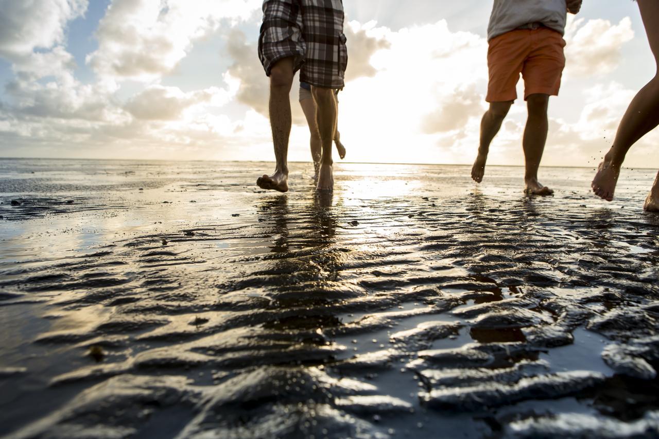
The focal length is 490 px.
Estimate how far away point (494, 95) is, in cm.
296.3
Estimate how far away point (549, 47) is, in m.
2.831
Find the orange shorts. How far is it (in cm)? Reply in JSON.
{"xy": [525, 62], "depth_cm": 292.6}
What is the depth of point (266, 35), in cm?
248.7
